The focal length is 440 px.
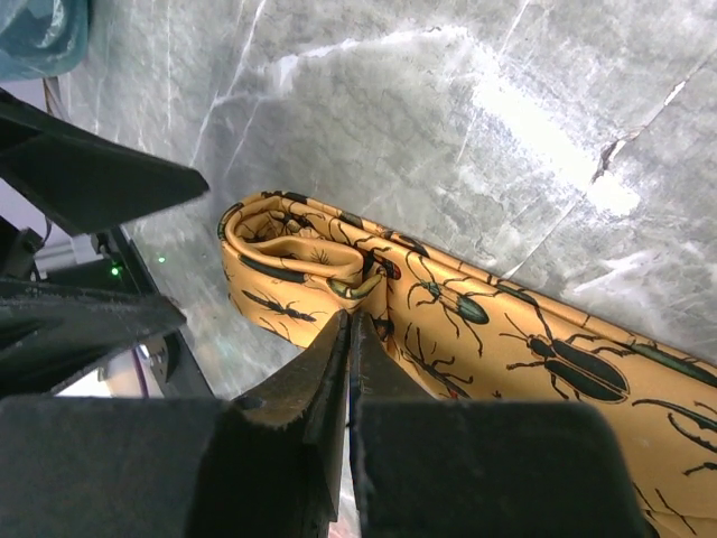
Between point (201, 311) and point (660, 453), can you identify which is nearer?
point (660, 453)

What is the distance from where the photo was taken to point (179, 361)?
0.383m

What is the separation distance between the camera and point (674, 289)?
0.290 ft

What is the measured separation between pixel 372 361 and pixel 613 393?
5.5cm

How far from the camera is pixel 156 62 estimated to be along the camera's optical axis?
0.849 ft

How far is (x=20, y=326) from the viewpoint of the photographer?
139 mm

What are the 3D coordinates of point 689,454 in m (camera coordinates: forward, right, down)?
(0.091, 0.068, 0.039)

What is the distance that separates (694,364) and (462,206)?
2.51 inches

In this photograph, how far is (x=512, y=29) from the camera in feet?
0.326

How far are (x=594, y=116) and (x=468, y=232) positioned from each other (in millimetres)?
43

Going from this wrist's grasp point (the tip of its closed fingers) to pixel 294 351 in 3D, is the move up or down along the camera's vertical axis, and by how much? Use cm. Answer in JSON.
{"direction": "down", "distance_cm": 2.4}

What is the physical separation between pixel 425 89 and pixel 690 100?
63 millimetres

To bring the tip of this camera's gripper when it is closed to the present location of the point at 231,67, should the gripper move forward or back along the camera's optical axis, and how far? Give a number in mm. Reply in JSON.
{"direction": "forward", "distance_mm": 46}

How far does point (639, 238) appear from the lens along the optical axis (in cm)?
9.1

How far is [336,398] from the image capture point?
8.0cm

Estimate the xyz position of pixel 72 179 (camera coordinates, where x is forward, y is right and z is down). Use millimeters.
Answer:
(190, -128, -38)

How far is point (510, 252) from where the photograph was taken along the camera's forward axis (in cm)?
11.4

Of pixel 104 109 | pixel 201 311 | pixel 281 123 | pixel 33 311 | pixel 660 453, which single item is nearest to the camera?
pixel 660 453

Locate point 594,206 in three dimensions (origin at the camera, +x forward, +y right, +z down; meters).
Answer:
(0.096, 0.050, -0.013)

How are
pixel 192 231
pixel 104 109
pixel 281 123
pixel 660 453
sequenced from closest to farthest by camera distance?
1. pixel 660 453
2. pixel 281 123
3. pixel 192 231
4. pixel 104 109

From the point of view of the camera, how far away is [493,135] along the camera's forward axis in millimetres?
110

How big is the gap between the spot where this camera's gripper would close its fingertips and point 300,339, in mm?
24

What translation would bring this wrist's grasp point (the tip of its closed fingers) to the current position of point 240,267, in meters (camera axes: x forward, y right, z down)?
(0.009, -0.040, -0.018)

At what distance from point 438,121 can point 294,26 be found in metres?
0.074

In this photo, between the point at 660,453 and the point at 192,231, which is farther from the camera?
the point at 192,231

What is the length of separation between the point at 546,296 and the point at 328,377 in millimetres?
58

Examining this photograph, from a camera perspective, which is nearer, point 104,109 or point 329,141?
point 329,141
